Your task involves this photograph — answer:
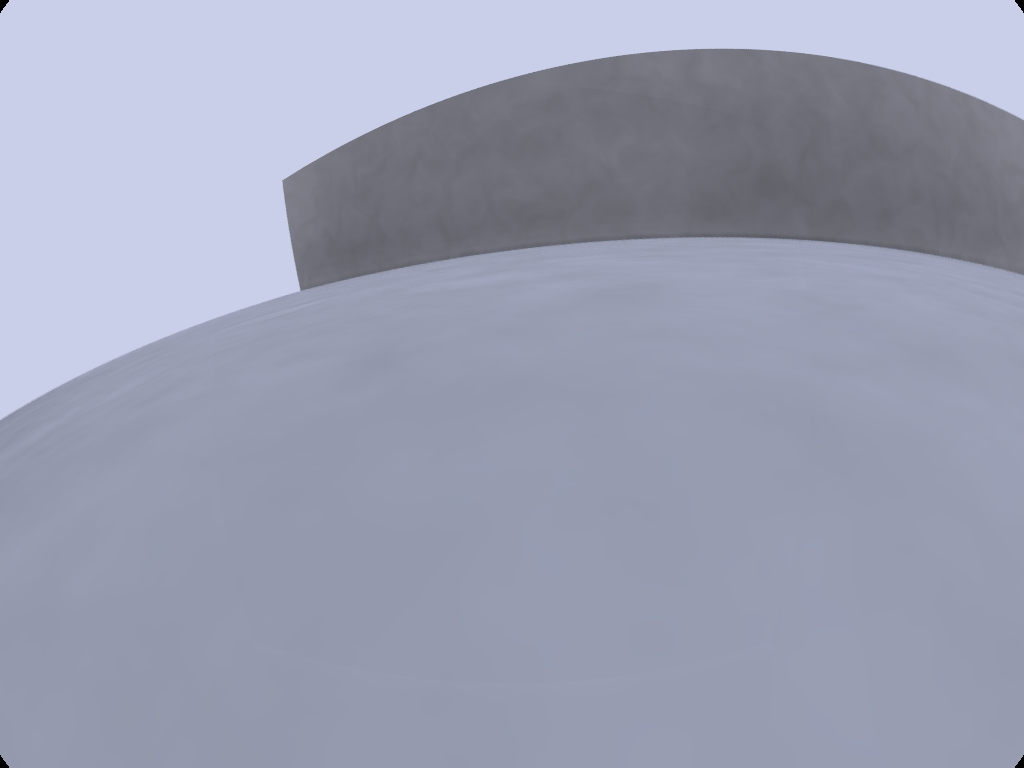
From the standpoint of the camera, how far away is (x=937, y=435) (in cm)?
6.6

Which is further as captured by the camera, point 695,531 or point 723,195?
point 723,195

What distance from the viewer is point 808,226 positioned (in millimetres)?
2264

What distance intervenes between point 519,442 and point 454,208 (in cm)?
383.4

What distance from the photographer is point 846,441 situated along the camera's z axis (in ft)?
0.26

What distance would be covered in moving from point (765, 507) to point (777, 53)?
3.85 metres

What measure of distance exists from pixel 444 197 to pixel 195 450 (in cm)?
386.9

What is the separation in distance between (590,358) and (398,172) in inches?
166.97

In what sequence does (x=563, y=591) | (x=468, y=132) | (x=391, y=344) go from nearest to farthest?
(x=563, y=591), (x=391, y=344), (x=468, y=132)

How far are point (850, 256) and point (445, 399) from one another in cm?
122.8

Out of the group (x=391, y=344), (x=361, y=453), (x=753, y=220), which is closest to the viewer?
(x=361, y=453)

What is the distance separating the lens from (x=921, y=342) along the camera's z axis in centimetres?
13.3

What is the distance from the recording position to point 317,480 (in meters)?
0.11

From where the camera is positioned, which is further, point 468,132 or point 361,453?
point 468,132

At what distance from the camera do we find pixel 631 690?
0.133 ft

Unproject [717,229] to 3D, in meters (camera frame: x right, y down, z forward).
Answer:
(1.678, -1.262, 2.626)

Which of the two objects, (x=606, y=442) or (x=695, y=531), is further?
(x=606, y=442)

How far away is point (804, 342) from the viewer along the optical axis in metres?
0.16

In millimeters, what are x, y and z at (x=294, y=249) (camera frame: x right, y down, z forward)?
(-3098, -1916, 4591)

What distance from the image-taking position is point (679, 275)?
17.33 inches

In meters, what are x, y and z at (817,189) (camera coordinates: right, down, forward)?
(2.480, -1.579, 2.103)

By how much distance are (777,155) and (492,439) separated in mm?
3485

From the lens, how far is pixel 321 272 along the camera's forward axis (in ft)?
14.84
